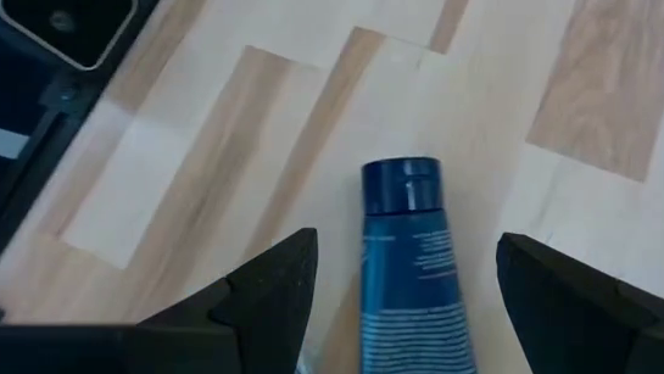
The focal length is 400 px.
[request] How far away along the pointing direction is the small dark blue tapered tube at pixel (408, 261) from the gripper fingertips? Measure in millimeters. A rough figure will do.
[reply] Around 13 millimeters
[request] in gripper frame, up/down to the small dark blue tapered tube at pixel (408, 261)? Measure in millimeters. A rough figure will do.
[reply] 14 millimeters down
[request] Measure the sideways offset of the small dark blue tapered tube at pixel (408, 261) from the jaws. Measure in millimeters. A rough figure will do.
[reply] 2 millimeters right
